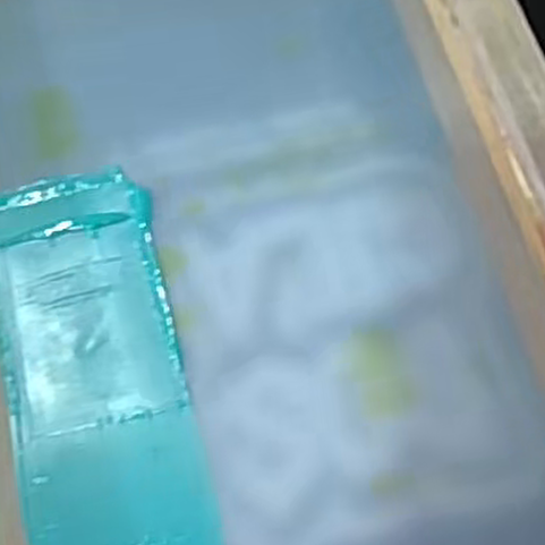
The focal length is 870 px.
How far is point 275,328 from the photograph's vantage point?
23.32 inches

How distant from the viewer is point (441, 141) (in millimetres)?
642

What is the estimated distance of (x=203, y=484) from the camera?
526mm

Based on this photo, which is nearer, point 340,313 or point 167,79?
point 340,313

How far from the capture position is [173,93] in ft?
2.210

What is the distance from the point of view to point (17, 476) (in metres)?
0.529

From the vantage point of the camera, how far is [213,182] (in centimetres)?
63.5

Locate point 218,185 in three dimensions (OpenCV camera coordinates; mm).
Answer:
(-39, -62, 635)

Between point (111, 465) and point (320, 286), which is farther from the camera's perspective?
point (320, 286)

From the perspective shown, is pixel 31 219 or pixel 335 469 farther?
pixel 31 219

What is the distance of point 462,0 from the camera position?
68.7 centimetres

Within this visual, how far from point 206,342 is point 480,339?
0.182 m

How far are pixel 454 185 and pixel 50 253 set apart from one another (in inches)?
11.29

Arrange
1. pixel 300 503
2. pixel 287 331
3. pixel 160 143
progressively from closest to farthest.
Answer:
pixel 300 503 < pixel 287 331 < pixel 160 143

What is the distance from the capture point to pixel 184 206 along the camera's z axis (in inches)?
24.49

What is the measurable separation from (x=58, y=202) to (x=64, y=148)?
0.168ft

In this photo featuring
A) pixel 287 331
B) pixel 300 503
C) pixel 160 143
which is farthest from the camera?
pixel 160 143

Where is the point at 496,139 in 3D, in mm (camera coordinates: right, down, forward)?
(161, -94, 635)

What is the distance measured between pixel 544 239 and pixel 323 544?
0.840 feet

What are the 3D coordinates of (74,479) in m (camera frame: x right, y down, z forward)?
(-0.123, 0.128, 0.528)

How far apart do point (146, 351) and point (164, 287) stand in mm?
49

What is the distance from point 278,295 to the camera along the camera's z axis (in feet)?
1.977

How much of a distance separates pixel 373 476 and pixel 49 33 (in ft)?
1.369
